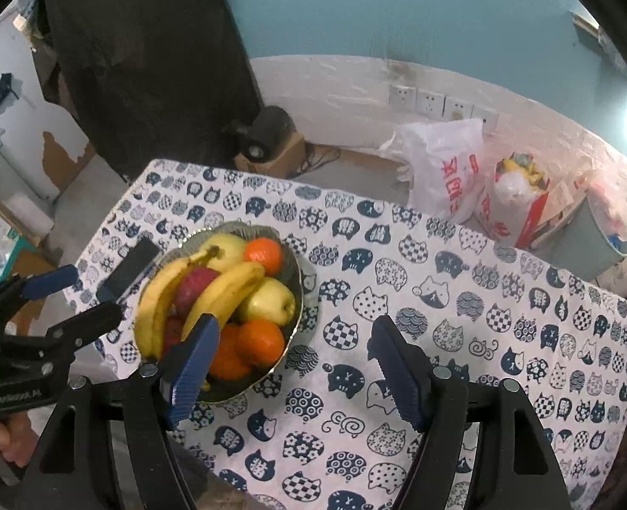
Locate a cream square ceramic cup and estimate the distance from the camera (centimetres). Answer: can't see any cream square ceramic cup
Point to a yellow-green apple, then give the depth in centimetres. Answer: x=270, y=303, 26.5 cm
